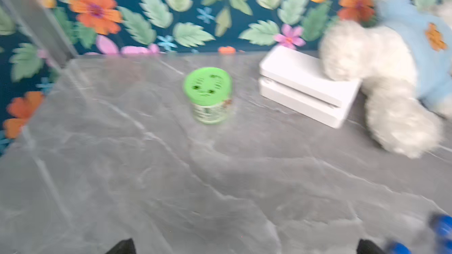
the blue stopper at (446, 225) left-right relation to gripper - right
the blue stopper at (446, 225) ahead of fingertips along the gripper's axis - 111 millimeters
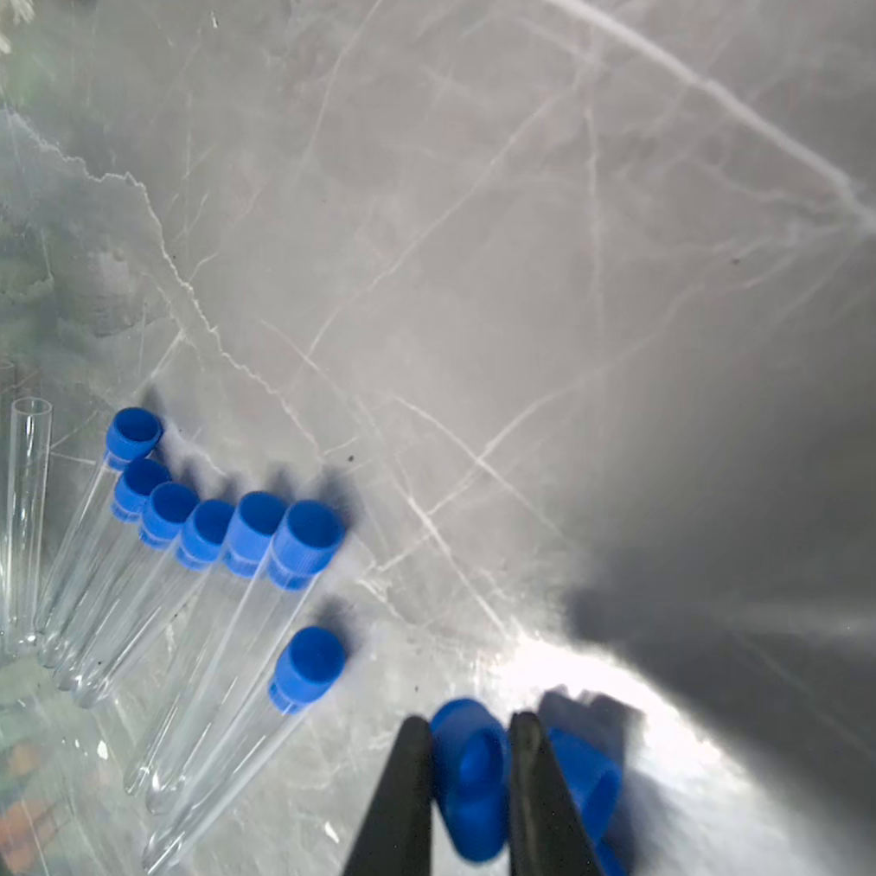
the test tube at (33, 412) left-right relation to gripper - left
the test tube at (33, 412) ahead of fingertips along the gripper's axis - 195 millimeters
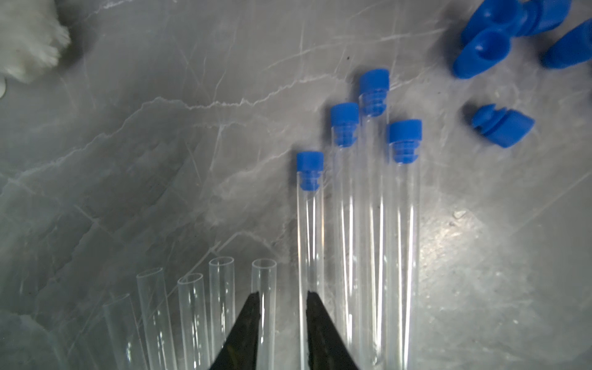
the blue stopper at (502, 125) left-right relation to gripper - right
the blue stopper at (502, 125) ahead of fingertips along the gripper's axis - 40 millimeters
